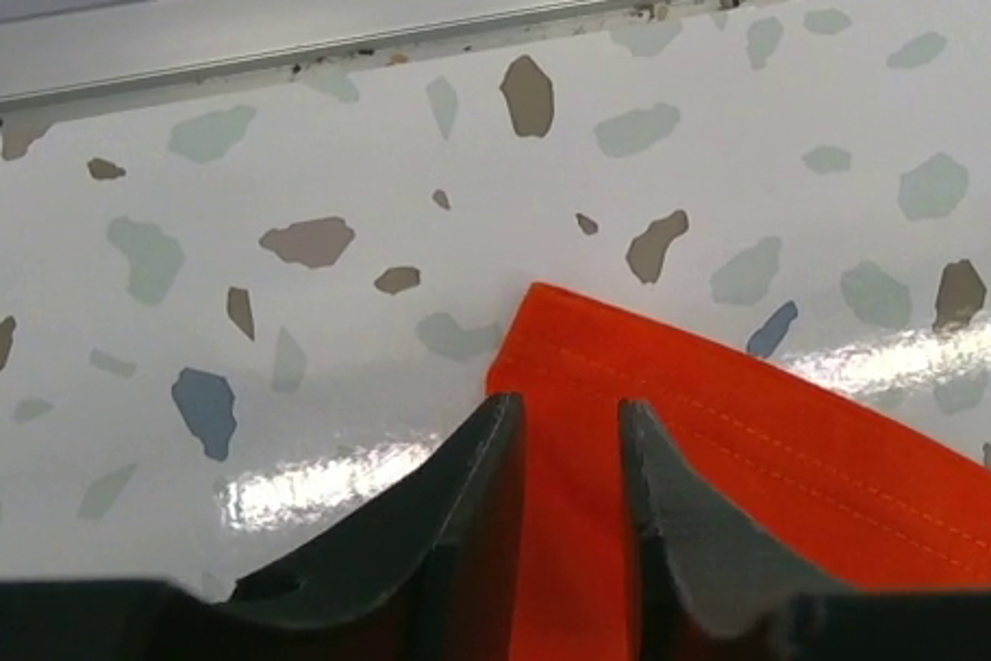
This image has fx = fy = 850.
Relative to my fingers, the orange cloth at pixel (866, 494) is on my right.
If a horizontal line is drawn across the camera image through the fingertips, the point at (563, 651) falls below it.
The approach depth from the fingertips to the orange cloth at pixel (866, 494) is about 0.3in.
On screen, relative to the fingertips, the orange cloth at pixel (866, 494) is lower.
